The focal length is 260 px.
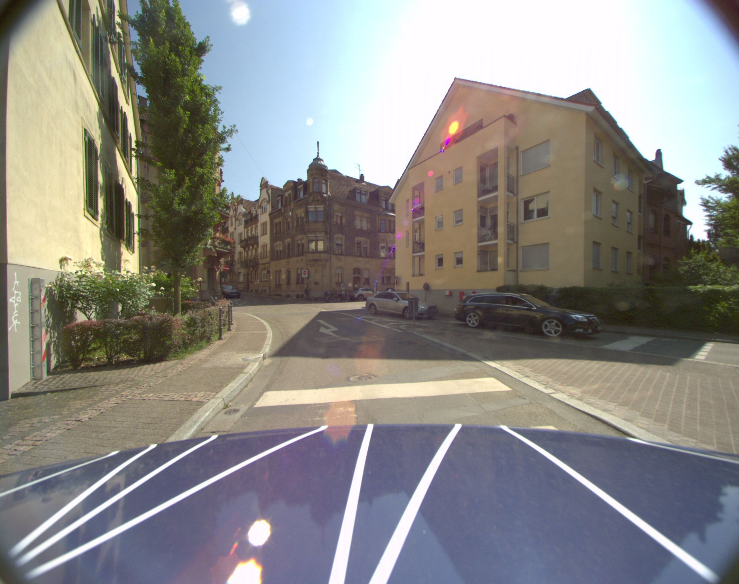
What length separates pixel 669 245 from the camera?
71.5ft

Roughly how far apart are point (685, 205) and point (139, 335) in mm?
64366

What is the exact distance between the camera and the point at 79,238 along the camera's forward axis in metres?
5.64

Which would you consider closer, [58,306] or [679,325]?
[58,306]

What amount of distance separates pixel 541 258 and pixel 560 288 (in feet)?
6.09

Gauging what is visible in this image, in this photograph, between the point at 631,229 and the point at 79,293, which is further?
the point at 631,229

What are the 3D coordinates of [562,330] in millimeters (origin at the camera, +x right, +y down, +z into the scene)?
(5915, 1083, 7995)

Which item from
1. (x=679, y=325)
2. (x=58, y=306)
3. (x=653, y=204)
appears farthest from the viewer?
(x=653, y=204)

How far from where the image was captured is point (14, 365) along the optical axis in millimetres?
3517

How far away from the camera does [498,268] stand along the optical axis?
48.7 ft

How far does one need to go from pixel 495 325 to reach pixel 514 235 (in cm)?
827

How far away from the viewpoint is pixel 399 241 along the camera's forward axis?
2398cm

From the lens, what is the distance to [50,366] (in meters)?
4.43

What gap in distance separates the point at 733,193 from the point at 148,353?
2466 centimetres

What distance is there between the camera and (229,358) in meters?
5.96

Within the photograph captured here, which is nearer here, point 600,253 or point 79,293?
point 79,293

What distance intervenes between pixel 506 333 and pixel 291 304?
18.8 metres

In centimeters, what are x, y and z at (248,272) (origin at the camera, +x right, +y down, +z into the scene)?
(-2072, -383, 4377)

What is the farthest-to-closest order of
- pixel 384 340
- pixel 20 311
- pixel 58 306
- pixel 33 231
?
pixel 384 340 → pixel 58 306 → pixel 33 231 → pixel 20 311

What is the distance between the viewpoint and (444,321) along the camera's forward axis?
533 inches

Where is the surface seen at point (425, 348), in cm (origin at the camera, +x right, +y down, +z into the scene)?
(151, 149, 718)

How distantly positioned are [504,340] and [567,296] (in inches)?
248

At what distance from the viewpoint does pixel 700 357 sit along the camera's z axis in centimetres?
640
